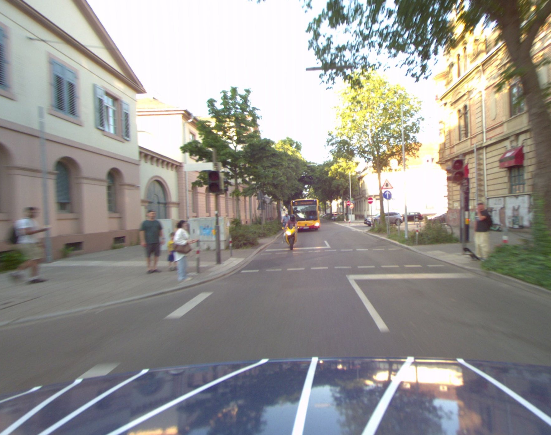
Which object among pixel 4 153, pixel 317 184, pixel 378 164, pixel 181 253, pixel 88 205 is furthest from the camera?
pixel 317 184

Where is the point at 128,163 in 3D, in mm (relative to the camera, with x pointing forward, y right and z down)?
(15862, -7329, -2748)

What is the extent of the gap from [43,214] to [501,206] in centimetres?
2044

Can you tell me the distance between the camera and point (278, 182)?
2347 cm

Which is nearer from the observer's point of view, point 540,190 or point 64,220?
point 540,190

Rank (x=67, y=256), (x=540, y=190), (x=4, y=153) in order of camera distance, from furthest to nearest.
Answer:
(x=67, y=256) → (x=4, y=153) → (x=540, y=190)

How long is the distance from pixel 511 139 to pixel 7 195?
20798 millimetres

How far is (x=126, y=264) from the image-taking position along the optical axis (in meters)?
11.2

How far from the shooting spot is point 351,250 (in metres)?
12.5

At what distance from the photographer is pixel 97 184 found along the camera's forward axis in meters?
13.8

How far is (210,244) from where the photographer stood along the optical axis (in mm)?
13458

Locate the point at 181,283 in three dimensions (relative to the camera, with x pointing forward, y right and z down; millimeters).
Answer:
(7334, -2201, 1614)

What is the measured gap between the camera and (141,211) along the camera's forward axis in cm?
1758

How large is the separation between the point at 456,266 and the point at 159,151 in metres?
21.2

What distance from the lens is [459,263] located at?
8140mm

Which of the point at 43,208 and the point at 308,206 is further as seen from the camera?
the point at 308,206

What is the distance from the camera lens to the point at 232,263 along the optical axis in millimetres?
10988

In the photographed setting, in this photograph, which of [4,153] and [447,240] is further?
[447,240]

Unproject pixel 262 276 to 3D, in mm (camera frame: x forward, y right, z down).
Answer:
(8220, -267, 1704)

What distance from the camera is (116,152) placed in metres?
15.1

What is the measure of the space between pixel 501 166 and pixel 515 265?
10427mm

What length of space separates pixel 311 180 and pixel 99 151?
1568 inches

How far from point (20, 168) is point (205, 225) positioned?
6193 millimetres
